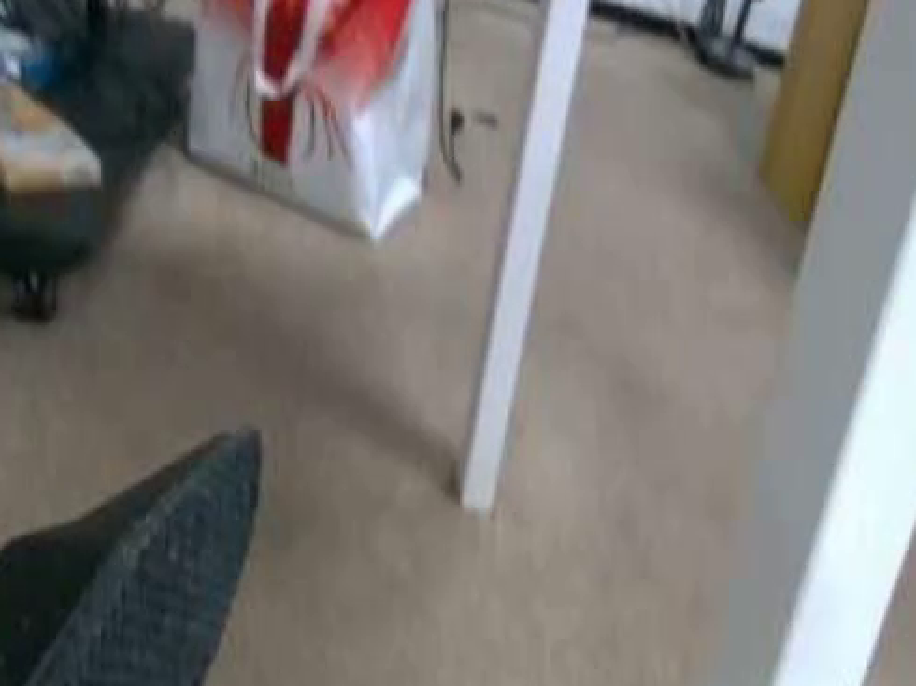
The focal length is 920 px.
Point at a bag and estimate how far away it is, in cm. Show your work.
Pixel: (316, 47)
Endpoints: (201, 26), (434, 50)
Apparent size = sqrt((434 - 201)**2 + (50 - 26)**2) = 234 px
Real size ~ 30.5 cm
Depth = focal length * real size / apparent size = 920 * 30.5 / 234 = 119.9 cm
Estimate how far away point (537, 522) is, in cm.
86.4
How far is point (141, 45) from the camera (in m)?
1.287
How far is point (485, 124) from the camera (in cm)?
173.8
